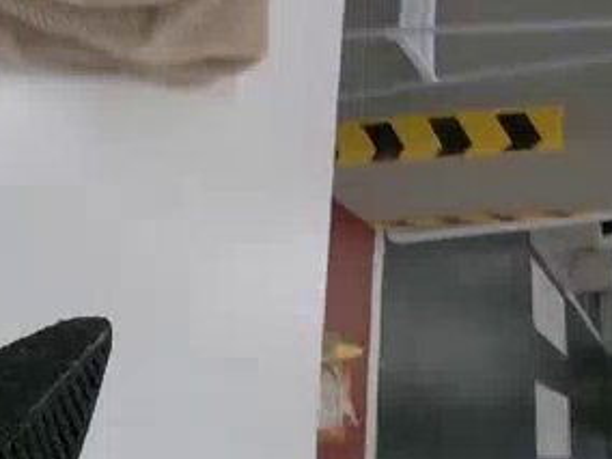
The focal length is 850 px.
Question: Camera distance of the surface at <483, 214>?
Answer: 113.9 inches

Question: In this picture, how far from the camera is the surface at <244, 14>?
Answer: 17.3 inches

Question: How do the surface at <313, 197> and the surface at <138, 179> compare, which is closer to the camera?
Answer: the surface at <138, 179>

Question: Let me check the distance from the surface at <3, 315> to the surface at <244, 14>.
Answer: 7.4 inches

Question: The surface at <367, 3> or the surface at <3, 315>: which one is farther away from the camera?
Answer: the surface at <367, 3>

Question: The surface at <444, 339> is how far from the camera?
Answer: 160.9 inches

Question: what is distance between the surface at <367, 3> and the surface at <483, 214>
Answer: 35.3 inches

